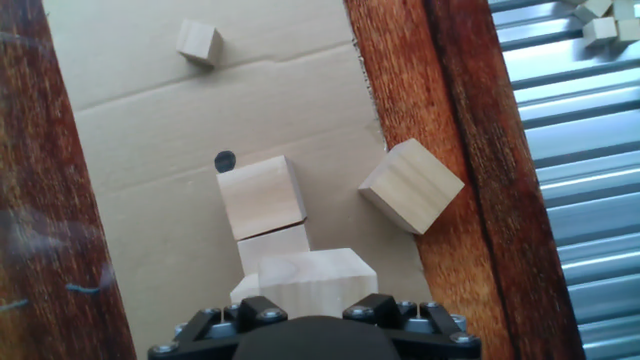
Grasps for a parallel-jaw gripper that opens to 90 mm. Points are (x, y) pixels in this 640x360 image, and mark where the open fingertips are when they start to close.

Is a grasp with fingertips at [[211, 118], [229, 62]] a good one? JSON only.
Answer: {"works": false, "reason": "slips"}

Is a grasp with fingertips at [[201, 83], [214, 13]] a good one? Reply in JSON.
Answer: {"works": true}

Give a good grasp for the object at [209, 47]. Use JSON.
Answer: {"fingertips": [[195, 76], [207, 18]]}

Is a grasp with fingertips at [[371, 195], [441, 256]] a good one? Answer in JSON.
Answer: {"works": false, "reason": "finger_hits_object"}

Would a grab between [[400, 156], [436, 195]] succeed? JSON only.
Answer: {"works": false, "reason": "too_narrow"}

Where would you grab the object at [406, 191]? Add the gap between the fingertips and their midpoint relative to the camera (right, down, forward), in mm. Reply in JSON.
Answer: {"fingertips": [[374, 157], [443, 218]], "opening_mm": 83, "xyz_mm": [78, 11, 409]}

